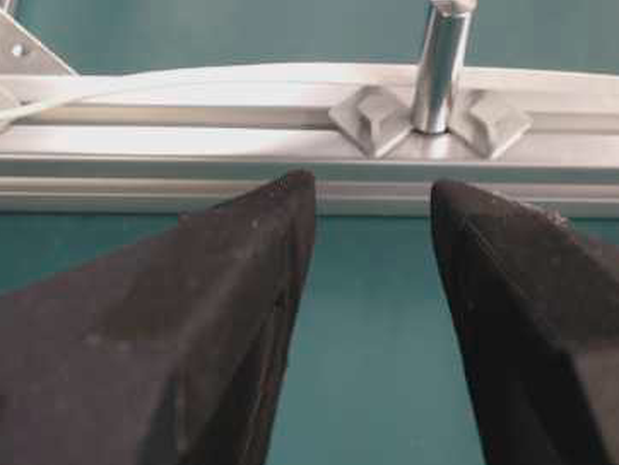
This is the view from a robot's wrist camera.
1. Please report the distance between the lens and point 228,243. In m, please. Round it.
0.11 m
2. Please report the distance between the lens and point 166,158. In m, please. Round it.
0.31 m
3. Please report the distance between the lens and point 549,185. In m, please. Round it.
0.32 m
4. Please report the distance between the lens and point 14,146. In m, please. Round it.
0.31 m
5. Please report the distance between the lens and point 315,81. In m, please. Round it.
0.32 m
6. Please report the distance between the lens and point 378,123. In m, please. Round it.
0.31 m
